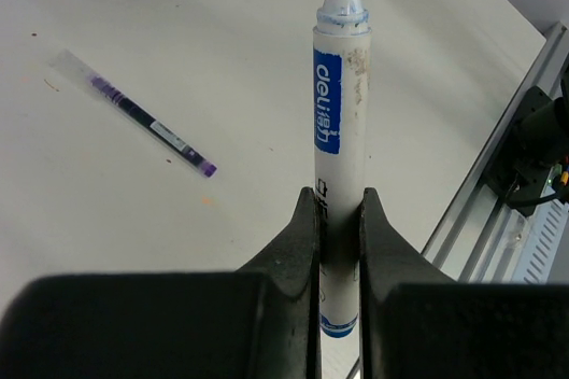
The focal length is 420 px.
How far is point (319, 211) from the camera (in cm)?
12.8
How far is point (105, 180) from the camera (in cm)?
29.1
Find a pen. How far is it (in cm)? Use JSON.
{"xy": [341, 32], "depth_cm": 9.7}
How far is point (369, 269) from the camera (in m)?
0.085
